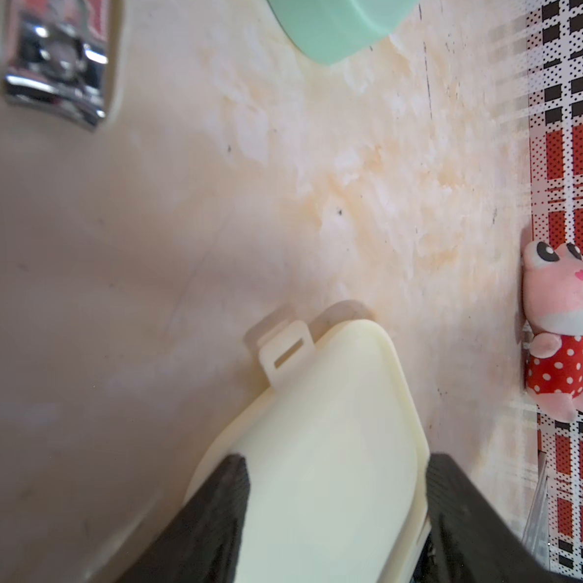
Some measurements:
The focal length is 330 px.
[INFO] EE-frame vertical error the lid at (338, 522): down: 5.3 cm
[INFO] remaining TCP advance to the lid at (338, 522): 1.6 cm
